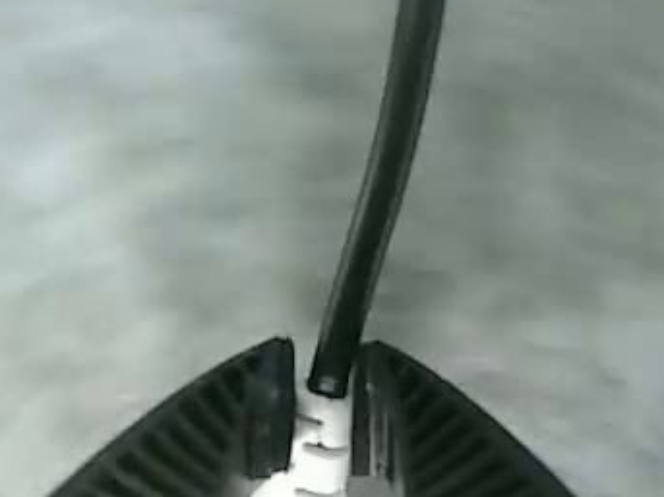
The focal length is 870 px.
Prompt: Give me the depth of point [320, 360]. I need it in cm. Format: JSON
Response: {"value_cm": 12.9}

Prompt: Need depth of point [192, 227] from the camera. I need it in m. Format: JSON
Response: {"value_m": 0.131}

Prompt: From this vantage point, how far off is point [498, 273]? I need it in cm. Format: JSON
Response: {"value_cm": 12.9}

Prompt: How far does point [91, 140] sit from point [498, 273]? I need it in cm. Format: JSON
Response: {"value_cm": 6.2}

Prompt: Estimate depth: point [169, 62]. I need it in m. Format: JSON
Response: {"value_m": 0.122}

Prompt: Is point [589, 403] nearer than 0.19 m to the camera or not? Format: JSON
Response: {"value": true}

